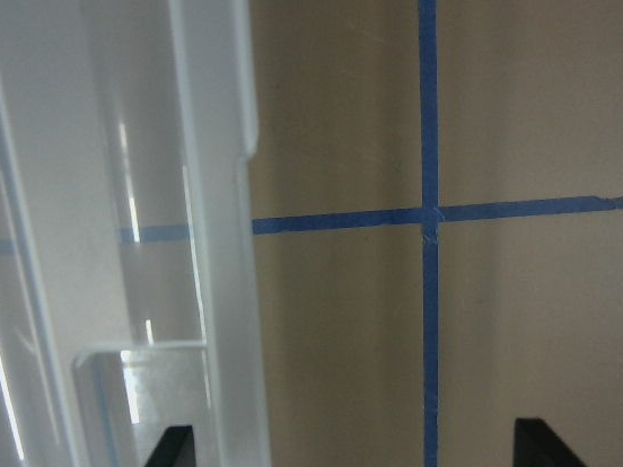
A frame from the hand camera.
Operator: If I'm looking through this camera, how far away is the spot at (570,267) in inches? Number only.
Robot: 13.3
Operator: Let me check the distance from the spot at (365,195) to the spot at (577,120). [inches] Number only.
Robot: 5.2
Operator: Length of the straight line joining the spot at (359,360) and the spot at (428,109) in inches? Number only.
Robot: 6.6
